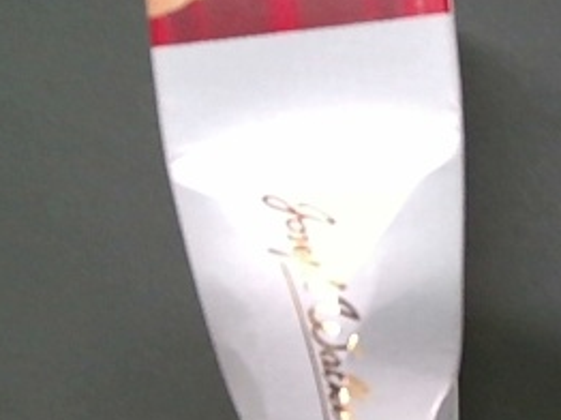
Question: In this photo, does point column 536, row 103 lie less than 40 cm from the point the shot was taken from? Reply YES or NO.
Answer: YES.

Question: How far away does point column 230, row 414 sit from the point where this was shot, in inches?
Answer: 8.1 in.

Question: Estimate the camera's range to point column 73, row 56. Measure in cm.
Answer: 22.2 cm.

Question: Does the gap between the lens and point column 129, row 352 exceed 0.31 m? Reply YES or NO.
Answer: NO.

